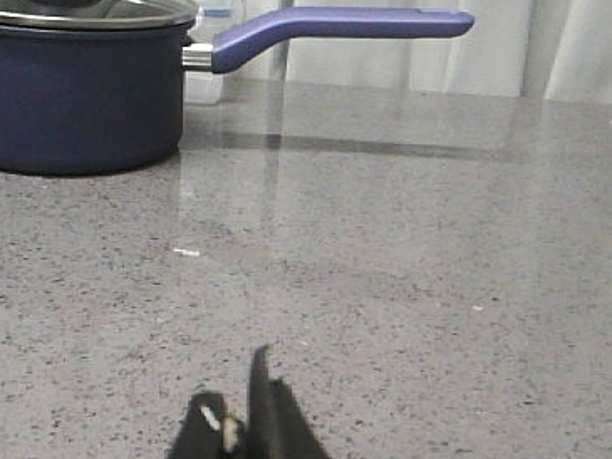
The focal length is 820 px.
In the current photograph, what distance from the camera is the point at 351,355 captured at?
30.8 cm

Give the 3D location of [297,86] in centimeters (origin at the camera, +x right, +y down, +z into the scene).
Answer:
(-0.8, -13.1, 74.9)

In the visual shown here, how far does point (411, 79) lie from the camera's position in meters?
0.772

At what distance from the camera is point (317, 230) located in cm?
42.4

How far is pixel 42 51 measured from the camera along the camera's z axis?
44.7 centimetres

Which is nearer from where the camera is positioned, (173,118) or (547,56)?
(173,118)

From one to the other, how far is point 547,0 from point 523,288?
458 mm

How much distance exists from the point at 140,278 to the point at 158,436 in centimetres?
11.1

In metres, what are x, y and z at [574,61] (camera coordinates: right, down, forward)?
(0.238, -0.150, 0.759)

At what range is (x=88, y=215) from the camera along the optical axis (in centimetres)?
41.4

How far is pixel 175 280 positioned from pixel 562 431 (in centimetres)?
16.5

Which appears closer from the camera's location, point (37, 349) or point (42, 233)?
point (37, 349)

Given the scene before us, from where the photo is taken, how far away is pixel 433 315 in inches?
13.57

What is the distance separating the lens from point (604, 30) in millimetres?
749

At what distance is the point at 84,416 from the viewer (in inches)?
10.25

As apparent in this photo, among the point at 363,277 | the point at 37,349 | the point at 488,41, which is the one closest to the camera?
the point at 37,349

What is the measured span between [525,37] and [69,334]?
1.883 ft

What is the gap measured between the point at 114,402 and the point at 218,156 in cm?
28.0

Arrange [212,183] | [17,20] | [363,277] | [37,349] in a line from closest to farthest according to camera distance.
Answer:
[37,349]
[363,277]
[17,20]
[212,183]

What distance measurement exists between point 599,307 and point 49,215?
26.3 centimetres

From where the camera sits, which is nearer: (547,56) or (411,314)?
(411,314)

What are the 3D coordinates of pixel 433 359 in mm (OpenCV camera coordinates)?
(47, 48, 311)

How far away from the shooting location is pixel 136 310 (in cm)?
32.6
